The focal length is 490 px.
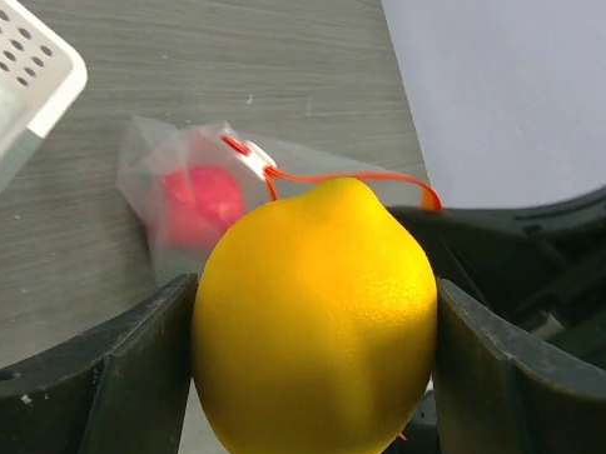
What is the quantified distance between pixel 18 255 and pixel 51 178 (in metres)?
0.064

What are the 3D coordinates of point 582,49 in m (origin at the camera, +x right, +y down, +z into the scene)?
(0.380, -0.242, 0.652)

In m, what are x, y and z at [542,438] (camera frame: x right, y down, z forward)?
(0.034, 0.030, 0.069)

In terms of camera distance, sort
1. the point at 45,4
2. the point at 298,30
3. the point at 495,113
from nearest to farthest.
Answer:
1. the point at 45,4
2. the point at 298,30
3. the point at 495,113

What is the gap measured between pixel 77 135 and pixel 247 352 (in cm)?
34.7

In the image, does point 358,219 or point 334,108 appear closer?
point 358,219

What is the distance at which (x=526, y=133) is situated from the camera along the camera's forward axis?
72.0 centimetres

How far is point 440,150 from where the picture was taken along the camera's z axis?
2.675 feet

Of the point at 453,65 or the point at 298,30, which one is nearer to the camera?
the point at 298,30

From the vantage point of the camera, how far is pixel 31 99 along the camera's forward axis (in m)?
0.363

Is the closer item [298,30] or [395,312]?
[395,312]

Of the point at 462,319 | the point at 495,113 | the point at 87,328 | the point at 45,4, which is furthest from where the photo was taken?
the point at 495,113

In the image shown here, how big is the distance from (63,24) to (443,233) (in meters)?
0.357

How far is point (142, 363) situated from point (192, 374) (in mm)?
31

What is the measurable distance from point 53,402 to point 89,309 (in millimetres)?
337

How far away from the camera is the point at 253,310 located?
0.362 ft

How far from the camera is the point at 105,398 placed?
0.083m

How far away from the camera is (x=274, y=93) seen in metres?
0.565

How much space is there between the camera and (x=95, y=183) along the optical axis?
0.399 m

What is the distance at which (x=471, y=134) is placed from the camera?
776 mm

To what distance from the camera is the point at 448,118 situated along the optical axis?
0.796m

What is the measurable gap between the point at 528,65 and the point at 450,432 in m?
0.715

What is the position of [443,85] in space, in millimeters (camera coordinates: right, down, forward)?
(229, -230, 791)
